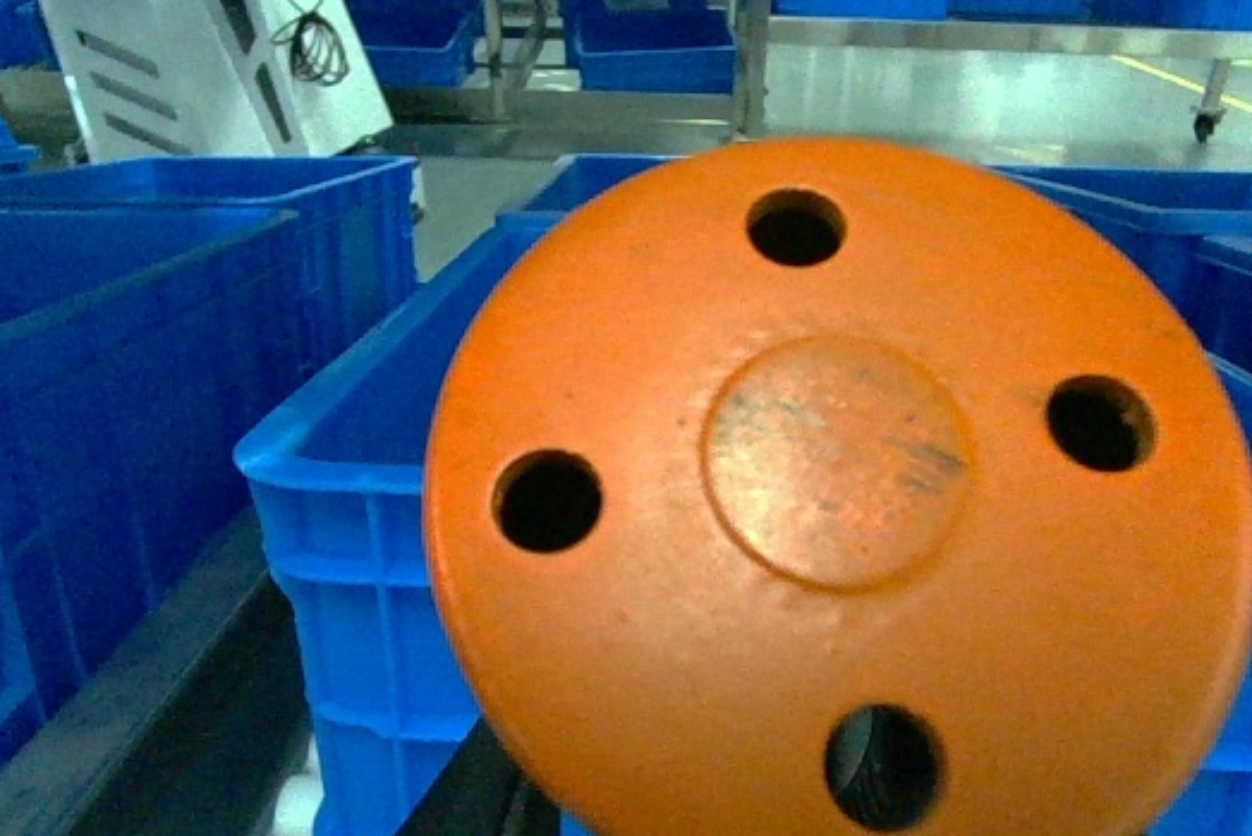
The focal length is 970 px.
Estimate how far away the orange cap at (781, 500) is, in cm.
7.2
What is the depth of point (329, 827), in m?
0.293
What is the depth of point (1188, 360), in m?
0.074
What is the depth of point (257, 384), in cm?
60.2
